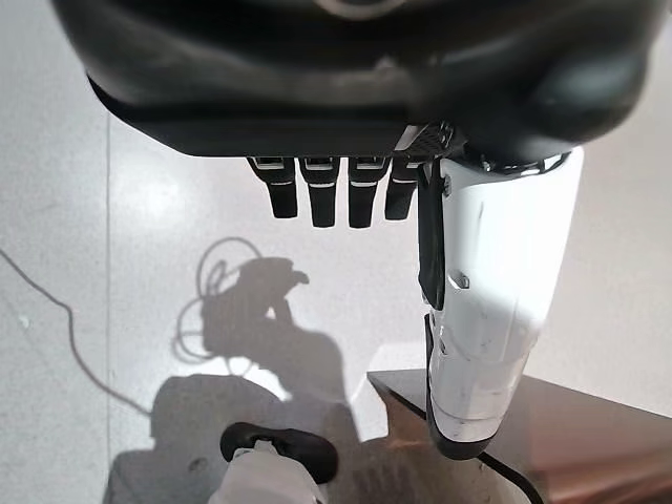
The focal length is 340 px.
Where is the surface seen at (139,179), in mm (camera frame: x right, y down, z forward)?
(-369, -122, 612)

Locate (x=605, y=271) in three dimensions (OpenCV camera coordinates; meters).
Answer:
(0.613, 0.057, 0.800)

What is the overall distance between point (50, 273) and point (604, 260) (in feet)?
3.657

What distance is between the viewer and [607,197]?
0.858 m

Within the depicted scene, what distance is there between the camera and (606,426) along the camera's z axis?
14.89 inches

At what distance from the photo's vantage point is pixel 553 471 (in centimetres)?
28.7

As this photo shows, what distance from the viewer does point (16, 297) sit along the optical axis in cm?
52.3

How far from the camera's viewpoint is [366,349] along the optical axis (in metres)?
0.621

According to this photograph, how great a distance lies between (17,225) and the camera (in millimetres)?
549

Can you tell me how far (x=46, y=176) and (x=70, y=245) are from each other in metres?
0.132

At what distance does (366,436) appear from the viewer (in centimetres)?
57.9

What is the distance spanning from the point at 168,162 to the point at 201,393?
0.412 metres

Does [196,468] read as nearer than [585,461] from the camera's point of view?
No

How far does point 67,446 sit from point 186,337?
0.210 metres

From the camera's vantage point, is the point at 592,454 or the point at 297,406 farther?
the point at 297,406

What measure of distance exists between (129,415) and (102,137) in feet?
1.575

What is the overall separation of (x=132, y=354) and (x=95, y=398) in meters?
0.076

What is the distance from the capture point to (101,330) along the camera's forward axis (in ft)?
1.752

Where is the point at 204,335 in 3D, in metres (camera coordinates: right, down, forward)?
(-0.232, 0.146, 0.563)

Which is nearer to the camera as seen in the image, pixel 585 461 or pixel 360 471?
pixel 585 461

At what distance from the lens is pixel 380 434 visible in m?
0.586
